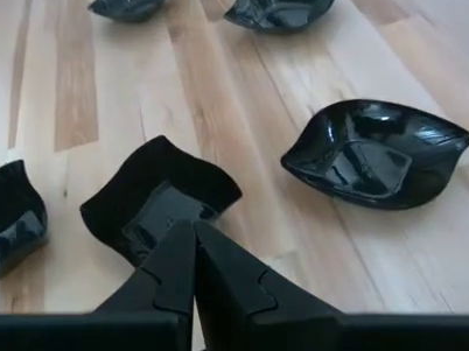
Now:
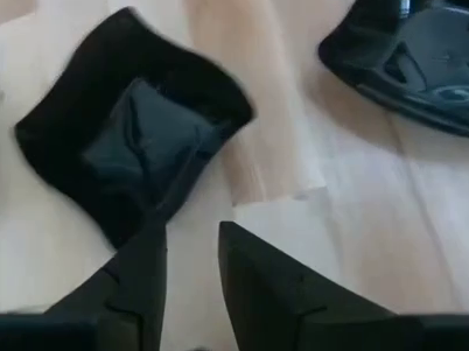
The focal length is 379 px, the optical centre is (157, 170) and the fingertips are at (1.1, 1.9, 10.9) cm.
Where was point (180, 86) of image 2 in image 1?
[193, 183]
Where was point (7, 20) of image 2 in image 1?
[75, 146]
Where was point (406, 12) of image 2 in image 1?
[332, 141]
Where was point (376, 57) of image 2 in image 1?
[320, 167]
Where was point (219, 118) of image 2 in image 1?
[220, 202]
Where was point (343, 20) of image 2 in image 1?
[294, 144]
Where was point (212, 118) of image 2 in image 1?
[215, 202]
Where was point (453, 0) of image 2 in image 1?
[360, 135]
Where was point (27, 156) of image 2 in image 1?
[86, 226]
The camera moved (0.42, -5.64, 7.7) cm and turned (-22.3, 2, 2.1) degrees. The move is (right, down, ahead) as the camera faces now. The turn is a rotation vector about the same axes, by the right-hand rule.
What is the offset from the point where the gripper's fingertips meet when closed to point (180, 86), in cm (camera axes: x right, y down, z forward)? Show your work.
Same point in image 1: (193, 183)
Lens distortion: small
Without the rotation = (193, 183) rotated by (22.3, -2, -2.1) degrees = (179, 29)
Disparity in y = 29 - 86 = -57 px
Pixels from centre = 29 - 170 = -141 px
Depth = (focal length * move down - pixels from centre * move ahead) / disparity = (379 * (-5.64) - (-141) * 7.7) / (-57) = (-2137.56 - (-1085.7)) / (-57) = -1051.86 / (-57) = 18.5 cm
Right of the camera = (x - centre x) * depth / focal length = (180 - 157) * 18.5 / 379 = 1.1 cm
Down from the camera = (y - centre y) * depth / focal length = (86 - 170) * 18.5 / 379 = -4.1 cm
From the fingertips = (right, down, depth) - fingertips = (1.1, -4.1, 18.5) - (1.1, 1.9, 10.9) = (0.0, -6.0, 7.6) cm
Would closing now pinch that exact spot? no
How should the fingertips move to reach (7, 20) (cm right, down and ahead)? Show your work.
Same point in image 1: (75, 146)
Lens distortion: small
Without the rotation = (75, 146) rotated by (22.3, -2, -2.1) degrees = (47, -11)
Disparity in x = 47 - 7 = 40 px
Pixels from centre = 47 - 157 = -110 px
Depth = (focal length * move right - pixels from centre * move ahead) / disparity = (379 * 0.42 - (-110) * 7.7) / 40 = (159.18 - (-847)) / 40 = 1006.18 / 40 = 25.2 cm
Right of the camera = (x - centre x) * depth / focal length = (7 - 157) * 25.2 / 379 = -10.0 cm
Down from the camera = (y - centre y) * depth / focal length = (20 - 170) * 25.2 / 379 = -10.0 cm
From the fingertips = (right, down, depth) - fingertips = (-10.0, -10.0, 25.2) - (1.1, 1.9, 10.9) = (-11.1, -11.9, 14.3) cm
Would closing now pinch that exact spot? no
